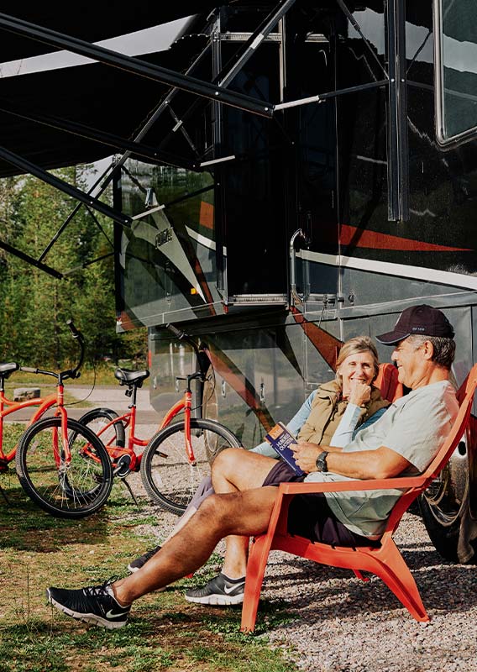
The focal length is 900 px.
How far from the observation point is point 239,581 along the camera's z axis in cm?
377

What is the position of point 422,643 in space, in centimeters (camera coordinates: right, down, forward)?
(69, 115, 337)

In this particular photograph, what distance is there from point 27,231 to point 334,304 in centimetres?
2867

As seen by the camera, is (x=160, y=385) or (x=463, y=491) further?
(x=160, y=385)

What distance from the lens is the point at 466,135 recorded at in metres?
4.04

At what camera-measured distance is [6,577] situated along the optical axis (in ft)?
14.5

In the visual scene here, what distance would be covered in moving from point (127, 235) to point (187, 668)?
22.1 ft

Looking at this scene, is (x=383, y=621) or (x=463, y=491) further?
(x=463, y=491)

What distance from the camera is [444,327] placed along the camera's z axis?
3.61 m

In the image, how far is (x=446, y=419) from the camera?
348 centimetres

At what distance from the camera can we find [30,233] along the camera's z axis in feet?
106

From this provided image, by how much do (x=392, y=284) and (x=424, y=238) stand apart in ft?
1.30

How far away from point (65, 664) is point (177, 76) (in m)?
3.11

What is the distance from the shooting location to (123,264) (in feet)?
31.9

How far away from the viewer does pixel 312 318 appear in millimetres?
5859

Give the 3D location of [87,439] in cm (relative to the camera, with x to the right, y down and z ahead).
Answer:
(-101, 69, 602)

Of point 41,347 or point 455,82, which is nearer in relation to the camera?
point 455,82

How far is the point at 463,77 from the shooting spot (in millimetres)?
3912

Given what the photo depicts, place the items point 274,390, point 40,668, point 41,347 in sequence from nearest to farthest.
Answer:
point 40,668 < point 274,390 < point 41,347

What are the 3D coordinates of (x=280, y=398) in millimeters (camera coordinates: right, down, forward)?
(300, 451, 6496)

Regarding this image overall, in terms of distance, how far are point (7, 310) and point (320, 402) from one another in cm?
2798

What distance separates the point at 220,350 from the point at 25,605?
12.8 ft

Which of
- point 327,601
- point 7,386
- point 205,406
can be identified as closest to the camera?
point 327,601
